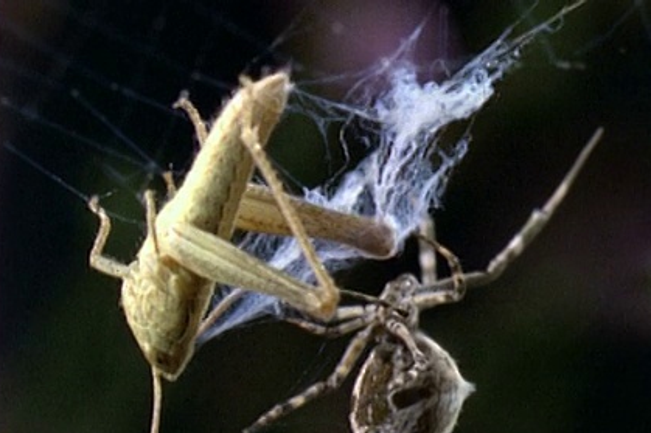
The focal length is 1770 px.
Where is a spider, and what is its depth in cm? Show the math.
Pixel: (407, 356)
Opposite edges: (351, 430), (600, 129)
Size in the image = sqrt((600 - 351)^2 + (430 - 129)^2) = 391 px
Physical size: about 3.5 cm
Depth = focal length * physical size / size in the image = 1770 * 3.5 / 391 = 15.8 cm
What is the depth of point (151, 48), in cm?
20.0
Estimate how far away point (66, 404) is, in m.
0.21
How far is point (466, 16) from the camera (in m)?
0.20
